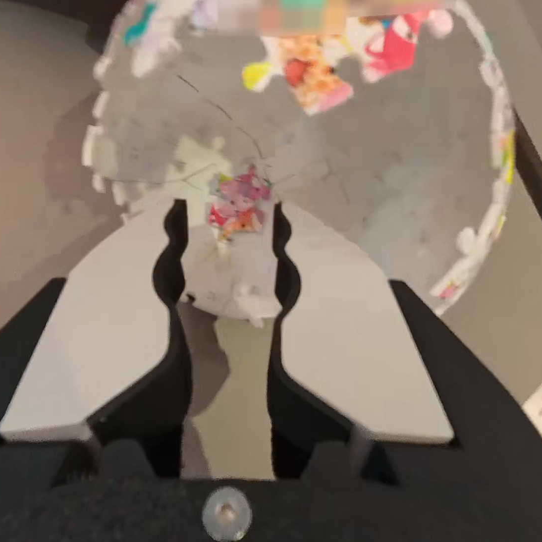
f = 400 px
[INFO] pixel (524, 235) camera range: 26 centimeters
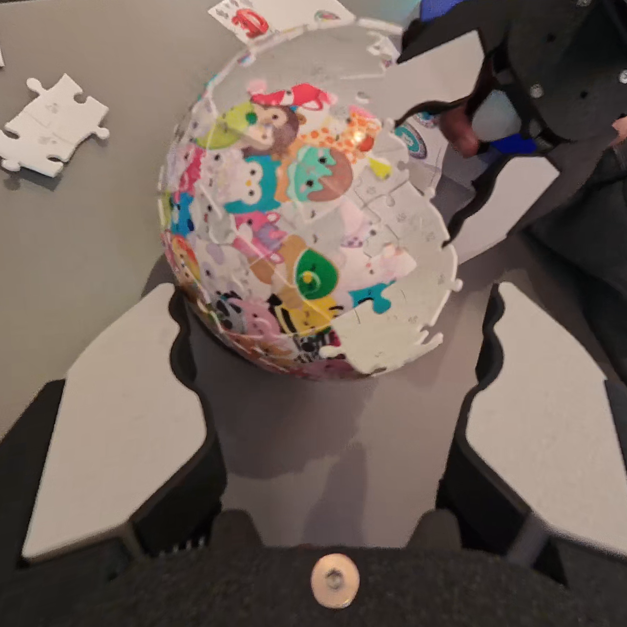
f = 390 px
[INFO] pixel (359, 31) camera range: 12 centimeters
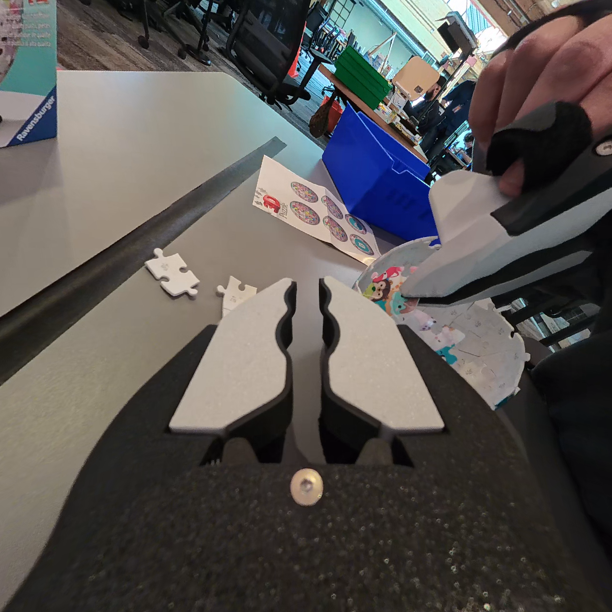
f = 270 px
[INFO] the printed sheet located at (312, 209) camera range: 37 centimeters
